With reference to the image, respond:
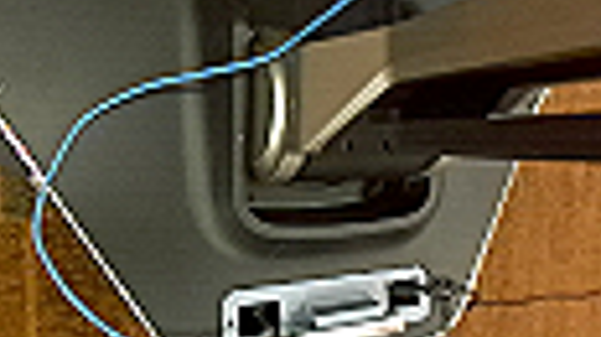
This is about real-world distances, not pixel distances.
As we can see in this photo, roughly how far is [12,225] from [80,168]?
345 millimetres

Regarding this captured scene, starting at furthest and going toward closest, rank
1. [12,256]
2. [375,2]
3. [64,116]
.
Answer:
[12,256] > [375,2] > [64,116]

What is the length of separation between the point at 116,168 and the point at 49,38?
0.11 m

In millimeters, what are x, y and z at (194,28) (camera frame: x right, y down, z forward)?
(-88, -116, 382)

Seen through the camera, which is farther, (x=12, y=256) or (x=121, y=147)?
(x=12, y=256)

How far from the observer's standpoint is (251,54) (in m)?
0.36

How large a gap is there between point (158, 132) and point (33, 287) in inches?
15.97

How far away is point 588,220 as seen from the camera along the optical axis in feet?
3.72

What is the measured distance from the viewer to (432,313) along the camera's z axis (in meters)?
0.50

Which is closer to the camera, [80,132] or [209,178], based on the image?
[80,132]

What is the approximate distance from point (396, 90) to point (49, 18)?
0.26 m

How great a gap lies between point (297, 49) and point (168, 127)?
123 millimetres

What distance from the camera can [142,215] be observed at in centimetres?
36.3

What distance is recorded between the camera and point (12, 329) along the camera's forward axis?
615 mm

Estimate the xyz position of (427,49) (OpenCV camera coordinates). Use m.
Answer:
(0.062, -0.058, 0.234)

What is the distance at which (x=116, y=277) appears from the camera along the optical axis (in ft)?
1.17

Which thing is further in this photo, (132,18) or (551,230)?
(551,230)

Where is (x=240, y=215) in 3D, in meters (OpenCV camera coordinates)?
(-0.048, 0.037, 0.372)

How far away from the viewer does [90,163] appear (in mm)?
349

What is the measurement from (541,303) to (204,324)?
0.93 meters

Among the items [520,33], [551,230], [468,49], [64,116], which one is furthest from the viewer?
[551,230]

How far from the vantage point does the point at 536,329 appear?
1077 millimetres

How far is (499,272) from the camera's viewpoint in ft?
3.37
